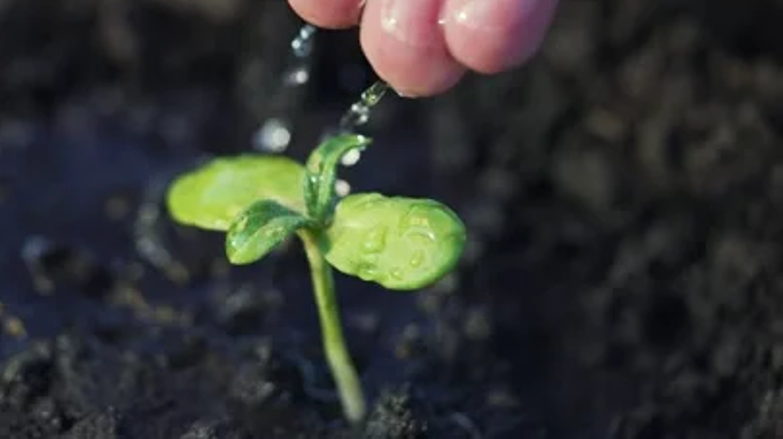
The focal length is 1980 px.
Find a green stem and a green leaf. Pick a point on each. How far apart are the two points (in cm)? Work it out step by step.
Green stem: at (333, 331), depth: about 32.1 cm
Green leaf: at (395, 240), depth: about 29.3 cm
Offset in the image plane: about 1.8 cm
Depth offset = 32.1 - 29.3 = 2.8 cm
Distance = sqrt(offset in the image plane^2 + depth offset^2) = sqrt(1.8^2 + 2.8^2) = 3.3 cm
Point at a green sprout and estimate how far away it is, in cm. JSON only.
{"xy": [321, 231], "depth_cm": 30.9}
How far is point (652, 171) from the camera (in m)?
0.407
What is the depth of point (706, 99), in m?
0.414
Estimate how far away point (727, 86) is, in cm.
41.6
